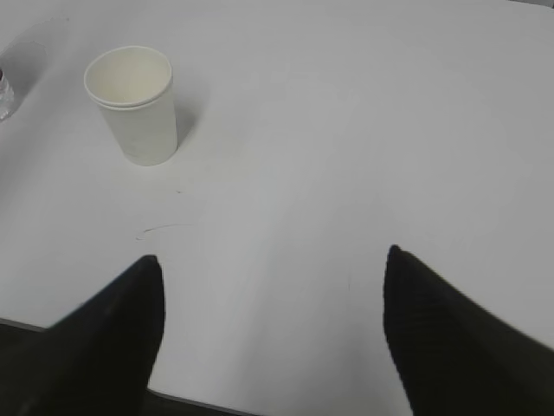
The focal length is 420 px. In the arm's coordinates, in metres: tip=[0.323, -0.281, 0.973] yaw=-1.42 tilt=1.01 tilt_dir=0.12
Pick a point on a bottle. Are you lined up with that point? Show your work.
Bottle: at (6, 93)
Spot straight below the gripper: (258, 396)
Error right in the picture: about -0.261 m
Error up in the picture: about 0.290 m
Picture right, in the arm's axes = (cos(yaw), sin(yaw)) = (cos(-1.42), sin(-1.42)) = (0.150, -0.989)
Picture up, in the arm's axes = (-sin(yaw), cos(yaw)) = (0.989, 0.150)
Move = error right * picture right + error up * picture up = -0.261 * (0.150, -0.989) + 0.290 * (0.989, 0.150) = (0.248, 0.302) m
Goal = tip + move = (0.323, -0.281) + (0.248, 0.302) = (0.571, 0.021) m
Distance to move = sqrt(0.248^2 + 0.302^2) = 0.391 m
Lined up (within 0.02 m)? 0.391 >= 0.02, so no
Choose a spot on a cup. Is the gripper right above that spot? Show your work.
Cup: at (130, 80)
Spot straight below the gripper: (258, 396)
Error right in the picture: about -0.119 m
Error up in the picture: about 0.256 m
Picture right, in the arm's axes = (cos(yaw), sin(yaw)) = (cos(-1.42), sin(-1.42)) = (0.150, -0.989)
Picture up, in the arm's axes = (-sin(yaw), cos(yaw)) = (0.989, 0.150)
Move = error right * picture right + error up * picture up = -0.119 * (0.150, -0.989) + 0.256 * (0.989, 0.150) = (0.235, 0.156) m
Goal = tip + move = (0.323, -0.281) + (0.235, 0.156) = (0.558, -0.125) m
Distance to move = sqrt(0.235^2 + 0.156^2) = 0.282 m
Lined up (within 0.02 m)? 0.282 >= 0.02, so no
